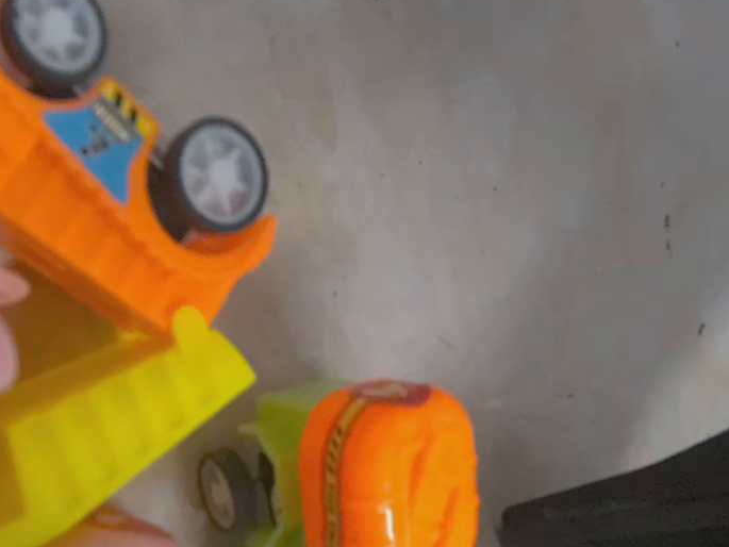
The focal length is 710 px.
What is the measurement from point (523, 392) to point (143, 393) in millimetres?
108

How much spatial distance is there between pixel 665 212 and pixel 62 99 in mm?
180

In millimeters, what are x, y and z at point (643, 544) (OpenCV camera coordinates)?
(60, 56, 157)

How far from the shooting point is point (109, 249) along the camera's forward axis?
0.251 ft

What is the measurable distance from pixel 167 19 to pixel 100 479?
0.067m

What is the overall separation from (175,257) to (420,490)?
0.042m

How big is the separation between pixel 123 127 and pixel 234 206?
1.5cm

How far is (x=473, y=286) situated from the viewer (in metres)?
0.157

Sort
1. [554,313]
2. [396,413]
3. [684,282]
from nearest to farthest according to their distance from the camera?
1. [396,413]
2. [554,313]
3. [684,282]

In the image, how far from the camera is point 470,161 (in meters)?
0.157

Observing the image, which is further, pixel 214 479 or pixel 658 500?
pixel 658 500

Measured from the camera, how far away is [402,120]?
144 millimetres

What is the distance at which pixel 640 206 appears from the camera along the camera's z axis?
20.3 cm

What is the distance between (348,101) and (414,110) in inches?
0.68

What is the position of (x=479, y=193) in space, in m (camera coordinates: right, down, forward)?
(0.024, -0.015, 0.158)

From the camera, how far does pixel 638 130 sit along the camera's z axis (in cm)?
20.2

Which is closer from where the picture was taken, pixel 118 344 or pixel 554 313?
pixel 118 344

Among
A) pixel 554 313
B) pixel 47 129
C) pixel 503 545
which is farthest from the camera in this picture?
pixel 554 313

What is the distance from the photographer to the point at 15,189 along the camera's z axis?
69 mm

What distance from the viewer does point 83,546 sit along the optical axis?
84mm

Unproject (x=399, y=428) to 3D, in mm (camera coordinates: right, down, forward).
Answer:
(4, 19, 90)

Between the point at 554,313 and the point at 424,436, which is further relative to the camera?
the point at 554,313

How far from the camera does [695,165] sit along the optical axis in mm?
224
